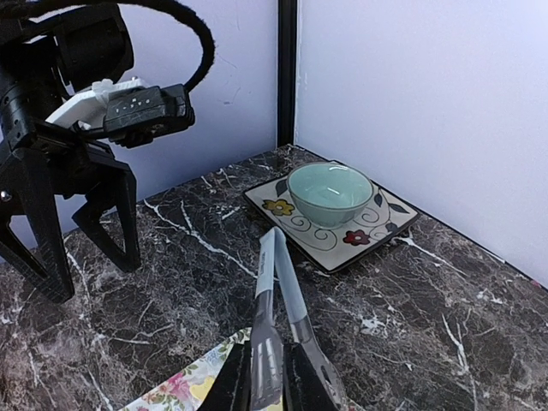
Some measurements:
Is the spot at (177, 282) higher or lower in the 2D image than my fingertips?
higher
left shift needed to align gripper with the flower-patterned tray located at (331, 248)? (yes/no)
no
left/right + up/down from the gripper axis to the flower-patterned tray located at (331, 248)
right: 0.085 m / down: 0.125 m
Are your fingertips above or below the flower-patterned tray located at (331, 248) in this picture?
below
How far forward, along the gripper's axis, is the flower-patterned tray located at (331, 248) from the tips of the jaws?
0.254 m
